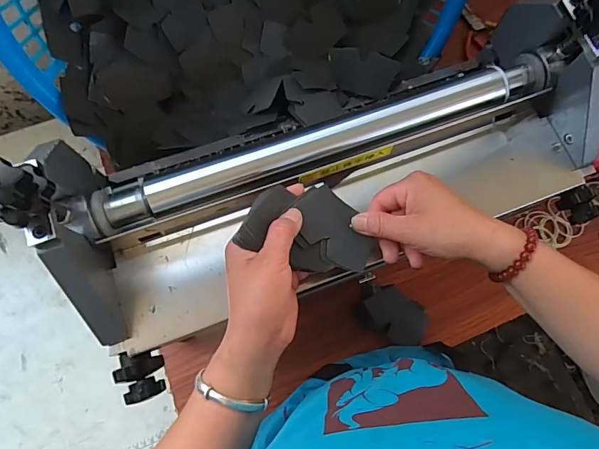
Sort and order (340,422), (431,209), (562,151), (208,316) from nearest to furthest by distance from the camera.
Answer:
(340,422) → (431,209) → (208,316) → (562,151)

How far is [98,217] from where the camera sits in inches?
15.12

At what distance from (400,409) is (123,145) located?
0.435 meters

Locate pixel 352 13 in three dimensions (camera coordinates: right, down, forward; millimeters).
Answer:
(73, -285, 556)

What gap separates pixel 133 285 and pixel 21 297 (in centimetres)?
29.4

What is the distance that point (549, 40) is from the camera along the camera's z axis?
0.425 metres

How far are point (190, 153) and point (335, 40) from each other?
0.826 ft

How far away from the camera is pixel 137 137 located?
0.532 meters

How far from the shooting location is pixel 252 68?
56.3 centimetres

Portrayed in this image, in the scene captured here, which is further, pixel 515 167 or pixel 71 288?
pixel 515 167

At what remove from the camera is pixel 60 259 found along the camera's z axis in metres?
0.349

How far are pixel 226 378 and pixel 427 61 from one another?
500mm

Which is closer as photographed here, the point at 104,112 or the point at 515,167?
the point at 515,167

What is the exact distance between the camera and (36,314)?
0.590 metres

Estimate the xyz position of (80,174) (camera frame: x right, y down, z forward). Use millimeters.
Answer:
(-221, -51, 431)

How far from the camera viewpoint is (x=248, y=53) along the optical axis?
556 mm

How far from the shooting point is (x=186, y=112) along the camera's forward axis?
0.564 m

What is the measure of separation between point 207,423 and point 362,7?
0.524m

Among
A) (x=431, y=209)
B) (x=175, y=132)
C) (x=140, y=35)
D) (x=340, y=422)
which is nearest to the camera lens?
(x=340, y=422)

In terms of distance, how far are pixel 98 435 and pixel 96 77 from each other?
0.451m

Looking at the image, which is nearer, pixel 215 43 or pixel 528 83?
pixel 528 83

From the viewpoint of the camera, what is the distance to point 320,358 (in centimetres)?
63.1

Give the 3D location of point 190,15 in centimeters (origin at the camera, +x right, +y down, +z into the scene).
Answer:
(-13.1, -25.5, 51.1)
